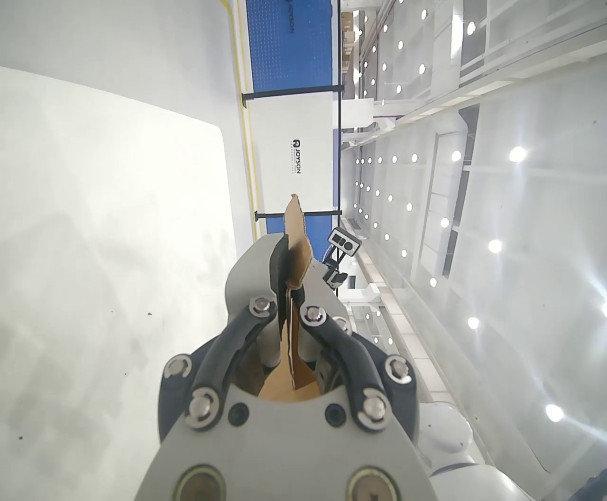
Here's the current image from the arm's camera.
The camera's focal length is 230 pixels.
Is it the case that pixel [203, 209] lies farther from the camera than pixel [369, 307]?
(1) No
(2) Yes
(1) No
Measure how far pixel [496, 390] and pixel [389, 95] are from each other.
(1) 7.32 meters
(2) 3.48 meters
(1) 7.32 meters
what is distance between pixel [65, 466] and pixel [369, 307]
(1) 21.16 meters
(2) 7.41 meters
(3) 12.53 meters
(2) 7.41 meters
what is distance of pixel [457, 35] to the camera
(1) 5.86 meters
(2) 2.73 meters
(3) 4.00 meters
(3) 4.00 meters
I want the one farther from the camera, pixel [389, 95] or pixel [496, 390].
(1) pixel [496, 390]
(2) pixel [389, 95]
(2) pixel [389, 95]
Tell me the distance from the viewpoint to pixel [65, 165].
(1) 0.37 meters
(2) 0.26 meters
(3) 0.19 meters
(3) 0.19 meters
